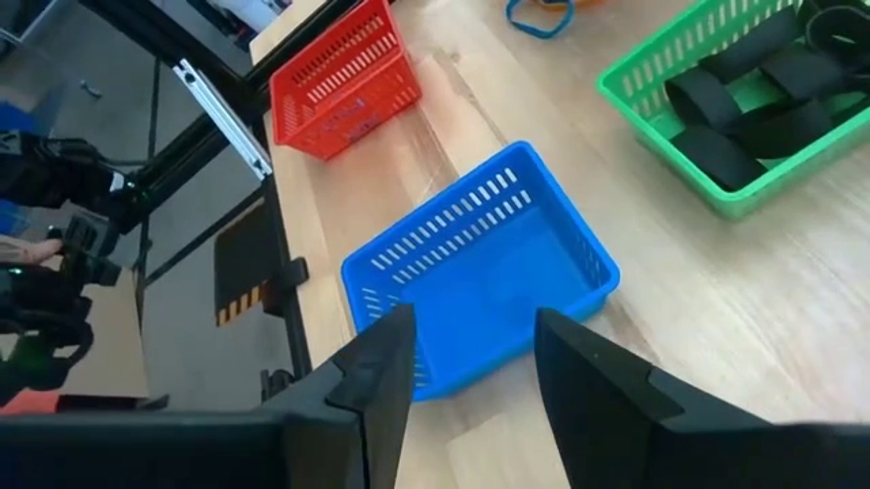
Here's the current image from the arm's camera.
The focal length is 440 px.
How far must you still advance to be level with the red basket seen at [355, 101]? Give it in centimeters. 32.7 cm
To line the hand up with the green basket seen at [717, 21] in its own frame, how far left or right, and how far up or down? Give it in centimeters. right 15.6 cm, then up 9.1 cm
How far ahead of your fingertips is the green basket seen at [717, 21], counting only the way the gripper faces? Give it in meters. 0.193 m
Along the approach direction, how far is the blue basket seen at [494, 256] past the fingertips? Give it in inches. 7.7 in
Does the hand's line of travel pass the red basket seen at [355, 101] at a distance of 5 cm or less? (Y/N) N
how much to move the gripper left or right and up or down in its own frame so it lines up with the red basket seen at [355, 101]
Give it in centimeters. left 8.5 cm, then up 4.0 cm
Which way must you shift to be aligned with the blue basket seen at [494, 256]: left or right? right
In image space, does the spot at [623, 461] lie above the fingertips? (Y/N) N
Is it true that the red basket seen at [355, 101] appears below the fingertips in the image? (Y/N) N
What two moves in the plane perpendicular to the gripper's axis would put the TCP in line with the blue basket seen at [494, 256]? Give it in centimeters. right 3.0 cm, then down 6.0 cm
